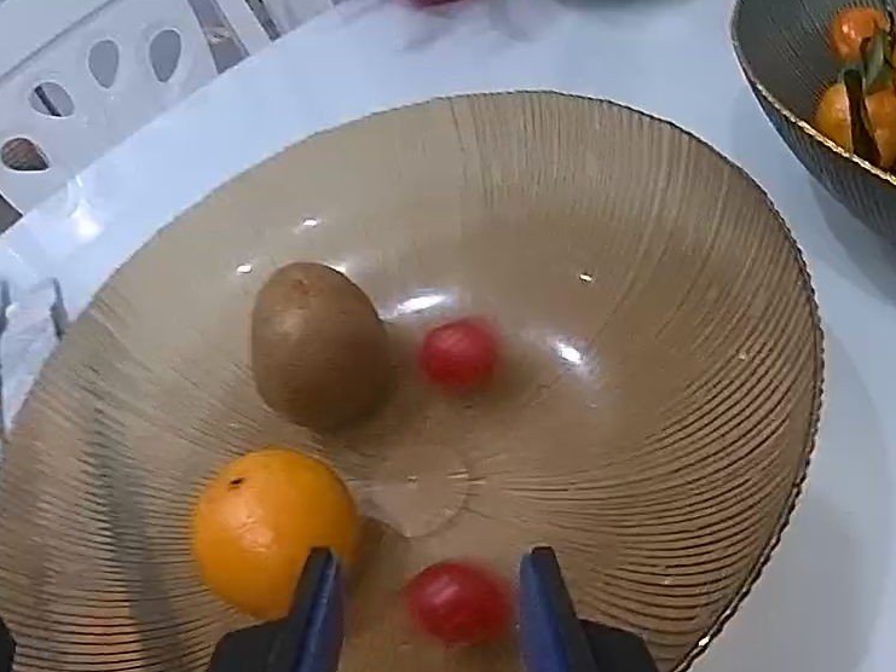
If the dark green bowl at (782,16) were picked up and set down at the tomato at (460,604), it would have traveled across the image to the left.
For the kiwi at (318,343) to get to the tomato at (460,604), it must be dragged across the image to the right.
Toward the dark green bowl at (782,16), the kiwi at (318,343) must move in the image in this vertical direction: up.
